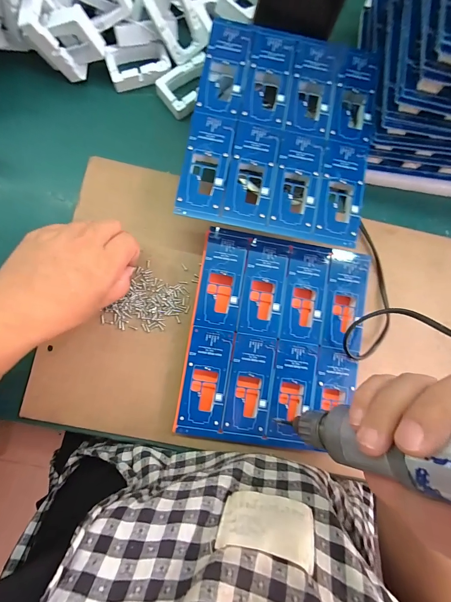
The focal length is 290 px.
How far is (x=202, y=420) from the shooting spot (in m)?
0.264

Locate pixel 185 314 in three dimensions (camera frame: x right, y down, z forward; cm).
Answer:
(-4.0, 1.3, 29.3)

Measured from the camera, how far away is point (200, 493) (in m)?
0.198

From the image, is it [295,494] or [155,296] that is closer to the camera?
[295,494]

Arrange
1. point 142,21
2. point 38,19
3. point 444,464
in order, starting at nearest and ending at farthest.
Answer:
point 444,464 < point 38,19 < point 142,21

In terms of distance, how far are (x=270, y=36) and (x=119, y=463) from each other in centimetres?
41.7

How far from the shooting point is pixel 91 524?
0.177m

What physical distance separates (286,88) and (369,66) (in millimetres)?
84

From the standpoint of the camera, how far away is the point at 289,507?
7.67 inches

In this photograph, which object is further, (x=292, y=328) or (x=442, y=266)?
(x=442, y=266)

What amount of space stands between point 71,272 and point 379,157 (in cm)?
31.2

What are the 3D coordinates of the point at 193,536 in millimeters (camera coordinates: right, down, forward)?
(-19, 142, 177)

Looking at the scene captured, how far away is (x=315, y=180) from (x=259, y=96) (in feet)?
0.300

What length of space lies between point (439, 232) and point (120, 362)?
366mm

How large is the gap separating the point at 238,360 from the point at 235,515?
0.388 feet

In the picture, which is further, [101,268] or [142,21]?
[142,21]

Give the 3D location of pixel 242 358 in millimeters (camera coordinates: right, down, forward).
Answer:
(16, 54, 272)

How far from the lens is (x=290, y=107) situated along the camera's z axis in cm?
26.7

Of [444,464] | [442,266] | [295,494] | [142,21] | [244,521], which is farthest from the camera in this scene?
[442,266]

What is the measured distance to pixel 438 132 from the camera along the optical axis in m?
0.267

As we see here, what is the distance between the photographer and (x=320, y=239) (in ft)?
0.853

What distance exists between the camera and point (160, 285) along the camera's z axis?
29.2cm

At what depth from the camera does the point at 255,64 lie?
0.268 metres
